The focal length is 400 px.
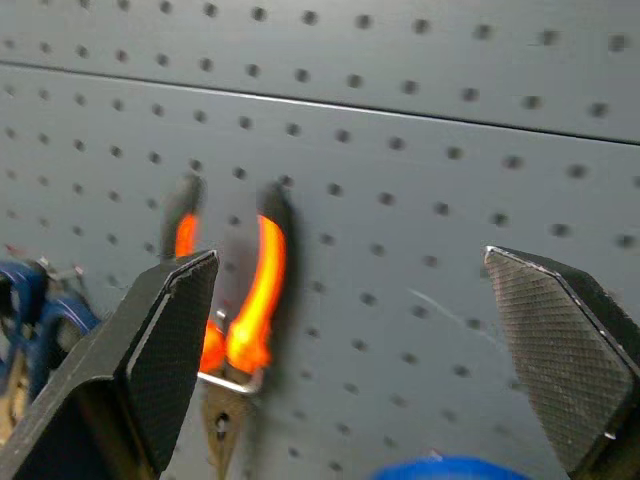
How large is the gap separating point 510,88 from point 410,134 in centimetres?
4.6

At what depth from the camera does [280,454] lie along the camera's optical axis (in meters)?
0.229

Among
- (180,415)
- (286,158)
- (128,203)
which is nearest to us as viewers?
(180,415)

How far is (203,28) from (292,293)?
14.3 cm

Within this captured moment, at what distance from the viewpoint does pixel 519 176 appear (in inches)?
6.80

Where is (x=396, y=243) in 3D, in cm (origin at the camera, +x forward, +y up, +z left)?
(19.1, -0.3, -3.9)

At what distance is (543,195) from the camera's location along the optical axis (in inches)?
6.76

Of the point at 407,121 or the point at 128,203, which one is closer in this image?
the point at 407,121

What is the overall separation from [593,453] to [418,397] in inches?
5.60

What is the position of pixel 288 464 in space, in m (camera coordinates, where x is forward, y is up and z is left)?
(0.229, -0.134, 0.016)

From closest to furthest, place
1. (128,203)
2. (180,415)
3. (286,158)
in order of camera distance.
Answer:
(180,415), (286,158), (128,203)

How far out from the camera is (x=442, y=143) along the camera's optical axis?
0.179 m

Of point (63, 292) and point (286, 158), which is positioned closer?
point (286, 158)

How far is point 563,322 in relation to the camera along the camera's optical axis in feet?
0.239

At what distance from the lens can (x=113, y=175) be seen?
22.8cm

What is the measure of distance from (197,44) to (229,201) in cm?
8.2

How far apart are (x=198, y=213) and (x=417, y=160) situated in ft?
0.388

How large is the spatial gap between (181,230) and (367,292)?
103mm

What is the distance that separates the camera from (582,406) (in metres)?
0.069

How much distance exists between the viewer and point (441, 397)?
0.646 ft

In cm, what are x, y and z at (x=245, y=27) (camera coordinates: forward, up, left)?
(19.3, 10.4, 3.5)

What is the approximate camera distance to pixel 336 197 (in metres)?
0.195

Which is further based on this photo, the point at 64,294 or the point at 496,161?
the point at 64,294
